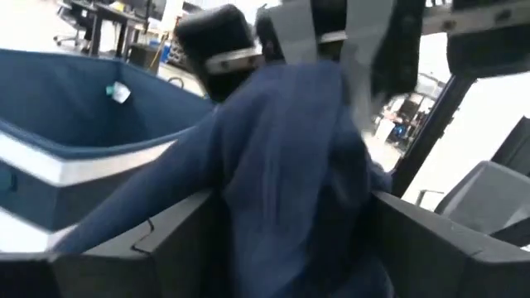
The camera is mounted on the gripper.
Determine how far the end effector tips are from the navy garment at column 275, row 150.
about 0.032 meters
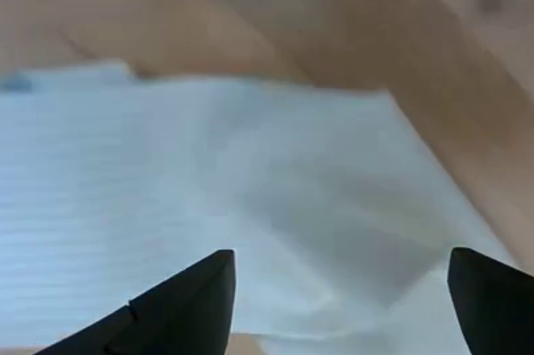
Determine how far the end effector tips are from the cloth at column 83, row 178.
about 0.112 meters
